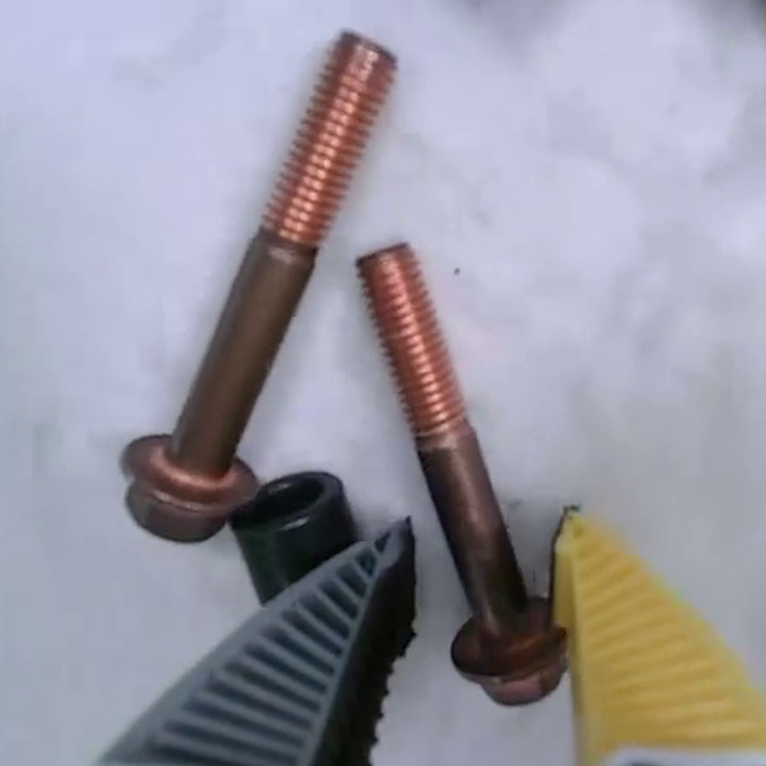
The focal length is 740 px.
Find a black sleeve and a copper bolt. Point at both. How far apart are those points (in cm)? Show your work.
Black sleeve: pixel (293, 520), depth ≈ 12.3 cm
Copper bolt: pixel (444, 446), depth ≈ 12.1 cm
Gap in the image plane ≈ 2.8 cm
Depth gap = 12.3 - 12.1 = 0.2 cm
Straight-line distance = √(gap in the image plane² + depth gap²) = √(2.8² + 0.2²) = 2.8 cm
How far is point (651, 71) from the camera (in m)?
0.107
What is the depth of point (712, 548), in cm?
13.7
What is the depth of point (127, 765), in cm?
7.8
